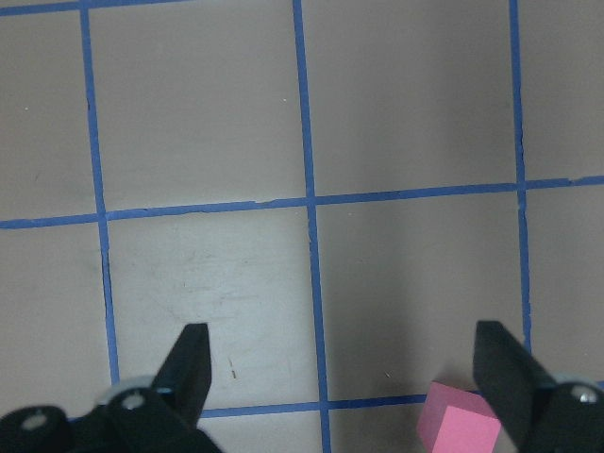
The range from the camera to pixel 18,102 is 49cm.
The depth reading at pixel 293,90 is 49cm.
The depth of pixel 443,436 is 45cm.
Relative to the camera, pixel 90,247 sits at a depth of 50cm.
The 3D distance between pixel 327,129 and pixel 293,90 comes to 6cm.
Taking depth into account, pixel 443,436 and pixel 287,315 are 21cm apart.
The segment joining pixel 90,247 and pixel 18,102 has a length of 18cm.
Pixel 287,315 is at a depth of 51cm.
